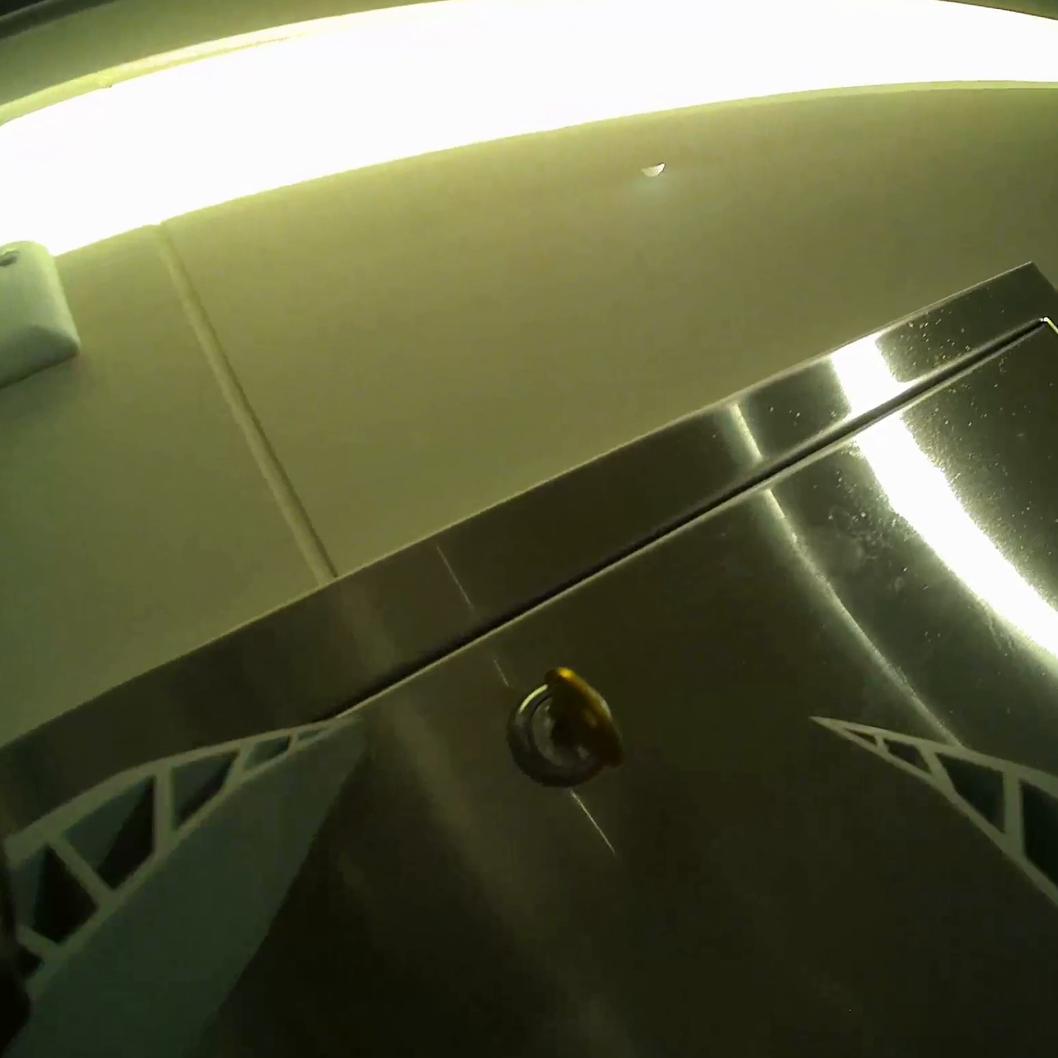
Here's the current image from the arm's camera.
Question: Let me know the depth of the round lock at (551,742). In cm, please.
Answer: about 13.9 cm

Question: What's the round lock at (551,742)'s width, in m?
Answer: about 0.023 m

